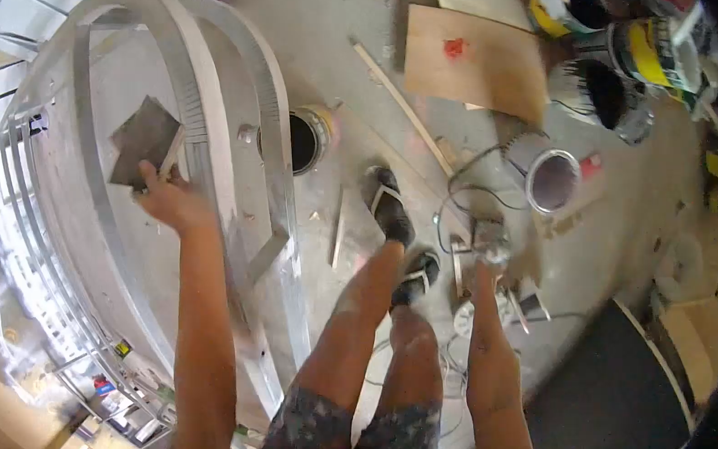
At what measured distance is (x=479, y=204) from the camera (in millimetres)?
799

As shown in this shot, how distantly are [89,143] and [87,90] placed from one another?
0.422 ft

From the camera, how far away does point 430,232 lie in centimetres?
85.4

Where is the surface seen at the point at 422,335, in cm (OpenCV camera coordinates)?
(13.3, 22.6, 53.0)

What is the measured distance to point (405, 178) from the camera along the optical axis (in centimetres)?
79.2

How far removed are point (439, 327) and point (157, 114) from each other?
1088 mm

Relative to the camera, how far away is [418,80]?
25.65 inches

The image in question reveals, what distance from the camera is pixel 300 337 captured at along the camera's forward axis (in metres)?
0.868

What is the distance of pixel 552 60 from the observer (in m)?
0.548

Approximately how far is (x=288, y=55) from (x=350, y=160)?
381mm

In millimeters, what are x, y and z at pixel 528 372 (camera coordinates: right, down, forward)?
(796, 672, 970)

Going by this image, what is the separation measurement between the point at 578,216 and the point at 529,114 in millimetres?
416

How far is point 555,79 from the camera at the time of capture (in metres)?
0.563

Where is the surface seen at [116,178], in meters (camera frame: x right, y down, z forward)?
(-0.348, -0.063, 0.286)

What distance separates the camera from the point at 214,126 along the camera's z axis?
0.320 metres

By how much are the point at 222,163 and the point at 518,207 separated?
2.659 feet

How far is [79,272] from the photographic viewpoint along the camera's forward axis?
1.726 m
